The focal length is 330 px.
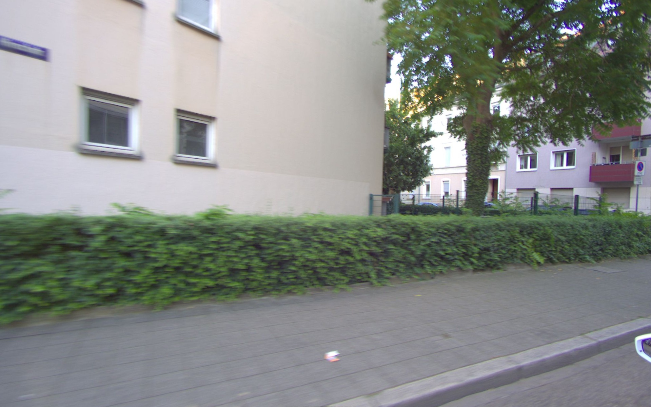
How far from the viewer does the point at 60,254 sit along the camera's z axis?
12.8 ft

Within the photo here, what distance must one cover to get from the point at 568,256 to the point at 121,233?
372 inches

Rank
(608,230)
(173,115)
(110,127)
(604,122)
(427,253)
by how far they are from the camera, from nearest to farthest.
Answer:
(427,253)
(173,115)
(110,127)
(608,230)
(604,122)

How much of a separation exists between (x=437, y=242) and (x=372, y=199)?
6.59m

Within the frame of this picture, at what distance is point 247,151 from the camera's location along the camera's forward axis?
8255mm

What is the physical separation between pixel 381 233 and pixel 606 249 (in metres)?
7.49

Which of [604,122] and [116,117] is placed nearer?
[116,117]

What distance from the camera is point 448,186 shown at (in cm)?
3537

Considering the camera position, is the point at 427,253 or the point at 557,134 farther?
the point at 557,134

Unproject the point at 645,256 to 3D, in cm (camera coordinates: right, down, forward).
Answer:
(977, 148, 1028)

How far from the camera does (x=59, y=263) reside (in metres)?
3.77

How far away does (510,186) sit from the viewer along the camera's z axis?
95.4ft

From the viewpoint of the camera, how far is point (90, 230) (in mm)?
3834

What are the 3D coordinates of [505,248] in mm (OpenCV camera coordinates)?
(3817, 868, 7165)

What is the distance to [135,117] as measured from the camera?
638 centimetres

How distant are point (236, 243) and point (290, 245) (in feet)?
2.47

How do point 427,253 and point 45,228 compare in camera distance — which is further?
point 427,253

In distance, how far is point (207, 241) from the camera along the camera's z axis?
4.35 meters

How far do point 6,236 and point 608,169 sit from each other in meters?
29.0

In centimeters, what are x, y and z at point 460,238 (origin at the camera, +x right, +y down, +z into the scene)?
(257, 61, 646)

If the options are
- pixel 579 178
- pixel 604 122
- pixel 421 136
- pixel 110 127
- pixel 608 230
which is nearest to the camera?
pixel 110 127

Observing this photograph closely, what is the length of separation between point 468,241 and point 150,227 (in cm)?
542

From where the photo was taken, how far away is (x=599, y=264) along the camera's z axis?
8.54m
